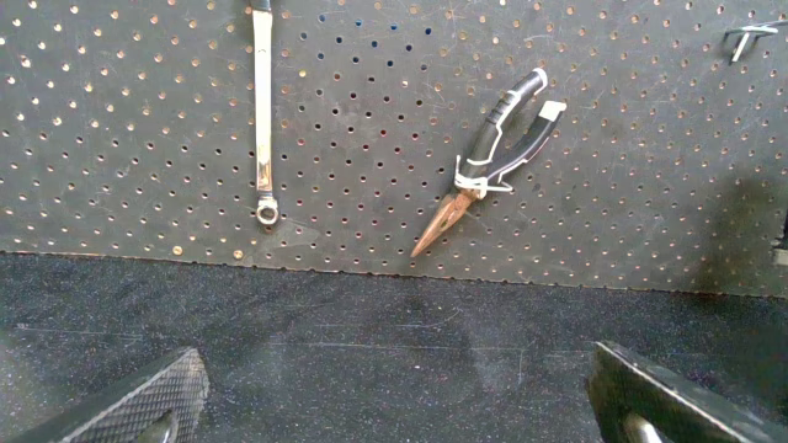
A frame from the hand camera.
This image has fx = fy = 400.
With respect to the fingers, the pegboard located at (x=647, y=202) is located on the right.
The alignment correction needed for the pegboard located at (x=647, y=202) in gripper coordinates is 23.1cm to the right and 6.9cm down.
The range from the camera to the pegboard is 36.2cm.
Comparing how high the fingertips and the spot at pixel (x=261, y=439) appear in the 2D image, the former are higher.
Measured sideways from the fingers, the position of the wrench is 11.1cm to the left.
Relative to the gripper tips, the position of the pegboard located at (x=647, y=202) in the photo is higher.
